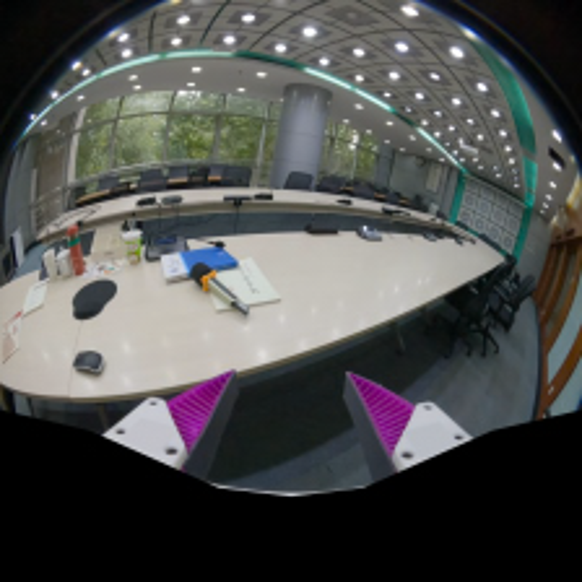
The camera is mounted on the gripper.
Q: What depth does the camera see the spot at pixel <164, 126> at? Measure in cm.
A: 349.9
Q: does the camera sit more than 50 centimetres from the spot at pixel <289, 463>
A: Yes
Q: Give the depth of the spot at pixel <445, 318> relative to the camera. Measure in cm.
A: 196.3
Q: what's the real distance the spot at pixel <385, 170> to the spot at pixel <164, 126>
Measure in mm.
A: 8265
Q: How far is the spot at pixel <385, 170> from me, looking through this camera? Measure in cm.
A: 795.4
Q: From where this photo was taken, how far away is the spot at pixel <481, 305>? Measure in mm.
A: 1486
